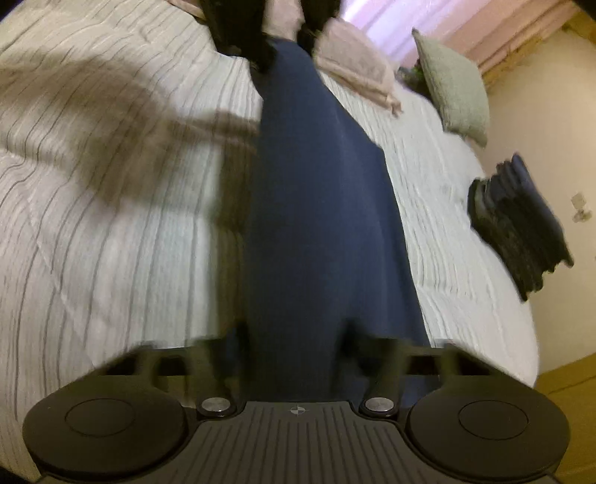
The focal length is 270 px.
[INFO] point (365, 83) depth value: 442 millimeters
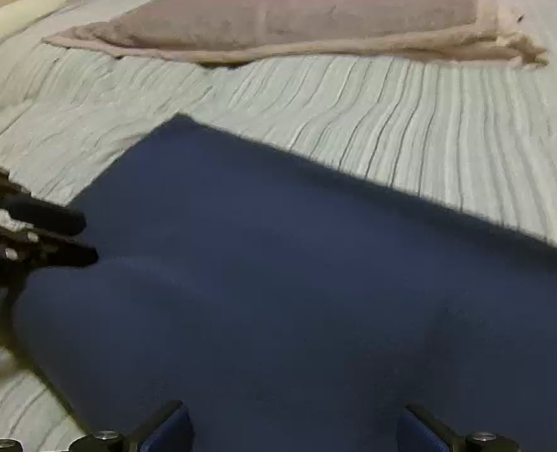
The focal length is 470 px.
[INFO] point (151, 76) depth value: 651 millimeters
